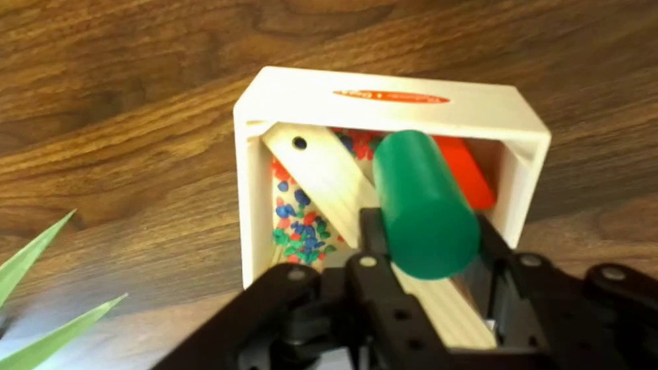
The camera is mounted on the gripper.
(1) What's the distance to pixel <132, 306> from the camera position?
a) 16.0 centimeters
b) 35.0 centimeters
c) 3.3 centimeters
d) 7.3 centimeters
Solution: b)
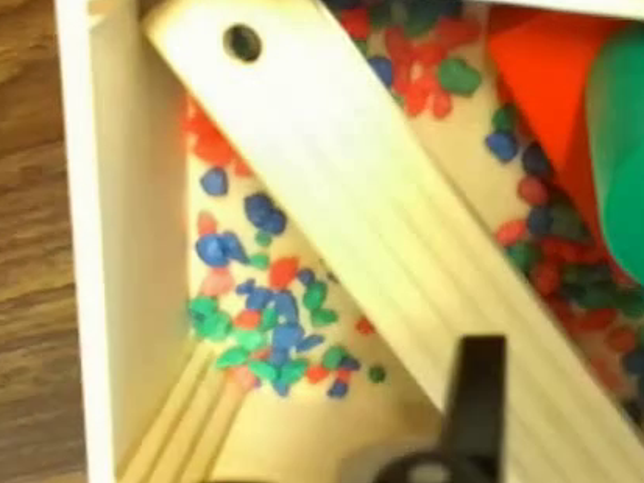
(2) What's the distance to pixel <290, 35> from the camera position?
a) 41.4 centimeters
b) 21.2 centimeters
Solution: b)
